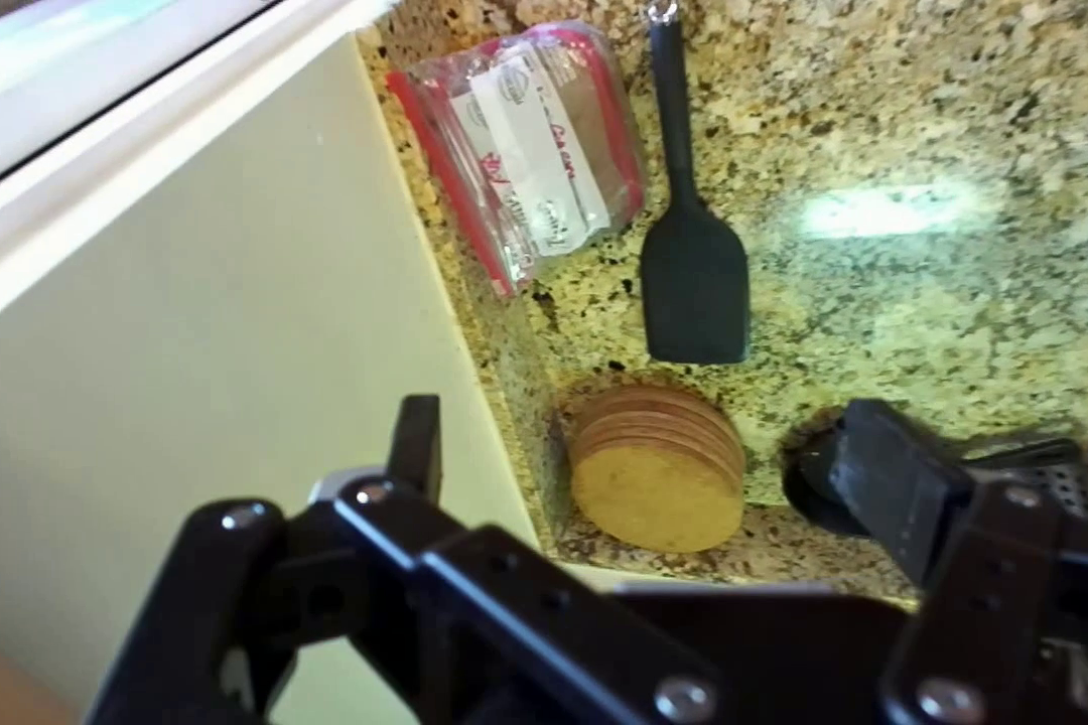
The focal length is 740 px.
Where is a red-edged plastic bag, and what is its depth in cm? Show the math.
Location: (516, 109)
Opposite edges: (487, 42), (588, 243)
Apparent size = √((588 - 487)² + (243 - 42)²) = 225 px
Real size ≈ 17.0 cm
Depth = focal length × real size / apparent size = 740 × 17.0 / 225 = 55.9 cm
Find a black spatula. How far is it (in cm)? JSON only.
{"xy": [695, 288], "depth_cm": 66.6}
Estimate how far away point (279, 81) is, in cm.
44.9
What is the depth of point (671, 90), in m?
0.55
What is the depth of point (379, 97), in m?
0.54
